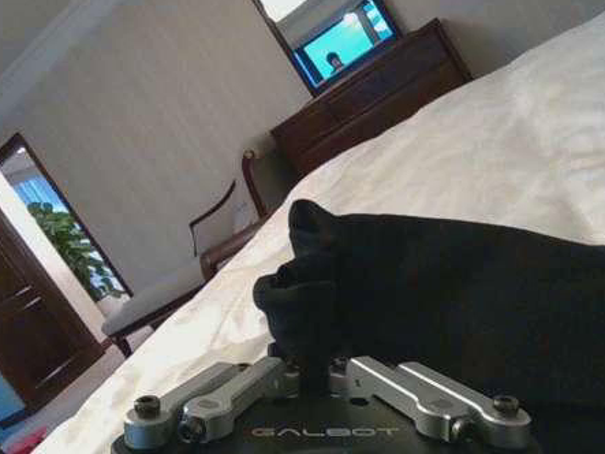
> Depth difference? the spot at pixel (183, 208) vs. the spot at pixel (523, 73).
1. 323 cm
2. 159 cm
1
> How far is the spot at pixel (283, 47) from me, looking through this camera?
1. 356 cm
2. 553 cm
1
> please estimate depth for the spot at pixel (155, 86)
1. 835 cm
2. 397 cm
2
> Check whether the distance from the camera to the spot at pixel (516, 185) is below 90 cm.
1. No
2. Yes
2
